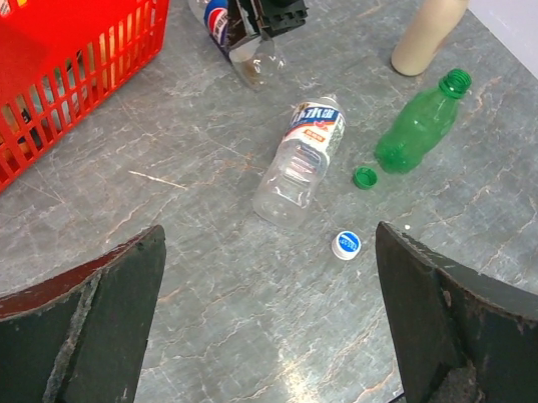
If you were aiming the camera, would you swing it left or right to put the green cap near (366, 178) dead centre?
right
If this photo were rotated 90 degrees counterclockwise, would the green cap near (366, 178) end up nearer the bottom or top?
top
